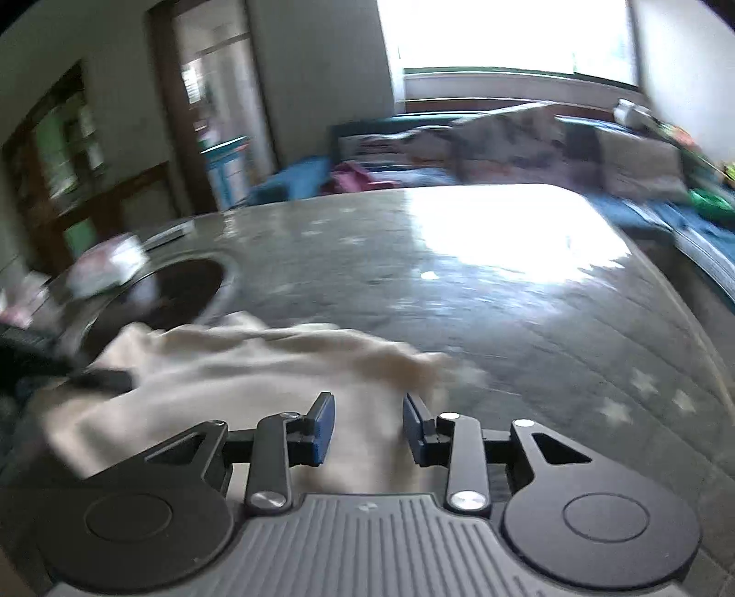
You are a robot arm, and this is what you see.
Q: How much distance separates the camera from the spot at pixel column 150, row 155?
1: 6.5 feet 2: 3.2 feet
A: 1
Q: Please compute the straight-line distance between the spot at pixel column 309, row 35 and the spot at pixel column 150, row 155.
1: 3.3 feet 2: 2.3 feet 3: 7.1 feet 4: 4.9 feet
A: 4
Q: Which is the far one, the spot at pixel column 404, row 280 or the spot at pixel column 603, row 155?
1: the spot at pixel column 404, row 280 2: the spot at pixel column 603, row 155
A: 2
